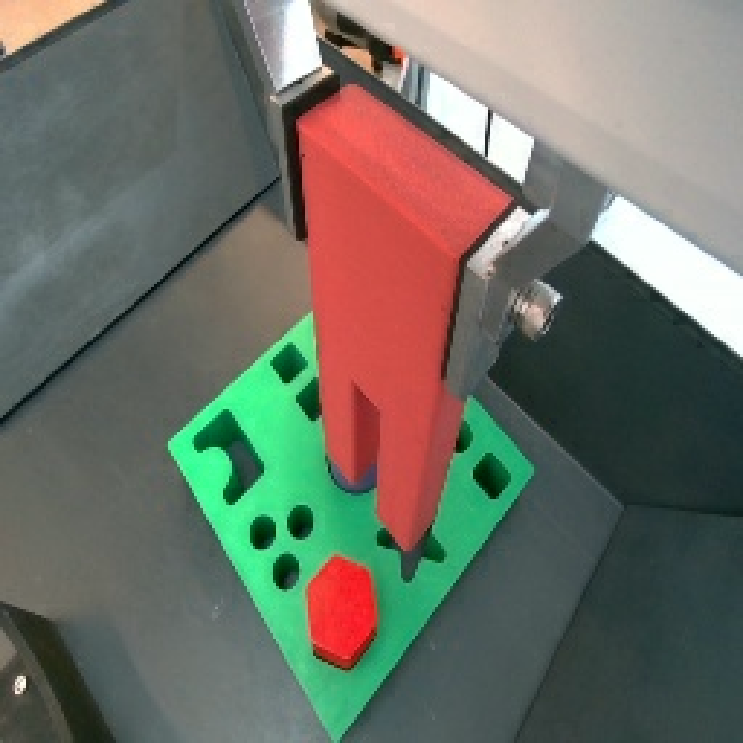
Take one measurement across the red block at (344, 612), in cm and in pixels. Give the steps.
Actual size ≈ 4.4 cm
Opposite edges: (309, 612), (375, 612)
Size in pixels = 375 − 309 = 66 px
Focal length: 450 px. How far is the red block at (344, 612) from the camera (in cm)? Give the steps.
Distance from the camera = focal length × actual size ÷ size in pixels = 450 × 4.4 ÷ 66 = 30.0 cm
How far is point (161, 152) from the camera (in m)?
0.520
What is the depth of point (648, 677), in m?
0.326
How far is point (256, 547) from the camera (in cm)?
39.5
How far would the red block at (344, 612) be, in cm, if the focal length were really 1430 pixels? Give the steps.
Distance from the camera = focal length × actual size ÷ size in pixels = 1430 × 4.4 ÷ 66 = 95.3 cm
